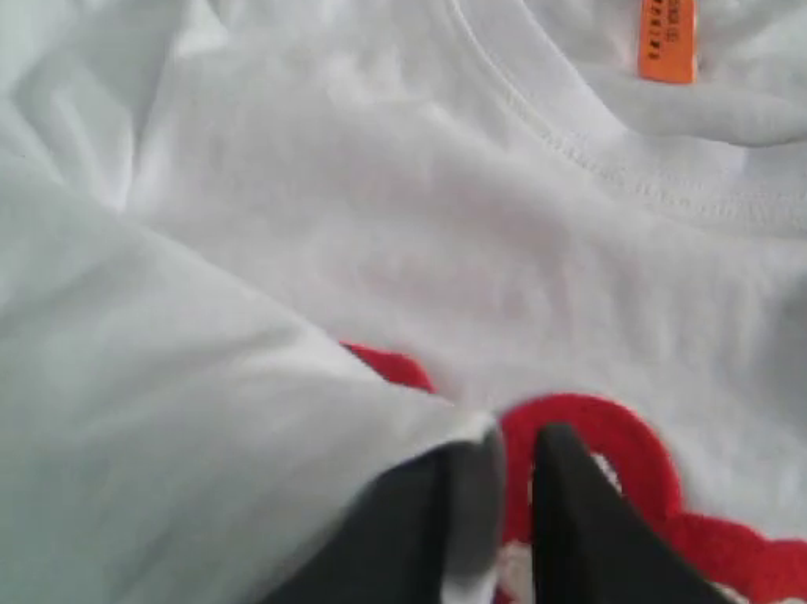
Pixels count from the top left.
If only the left half of the picture were kept, would the ribbed collar near <708, 163> be cropped out?
Answer:
Yes
Is the statement 'the orange neck tag near <668, 16> is to the right of the gripper, as the camera sees it' true or false?
Answer:
True
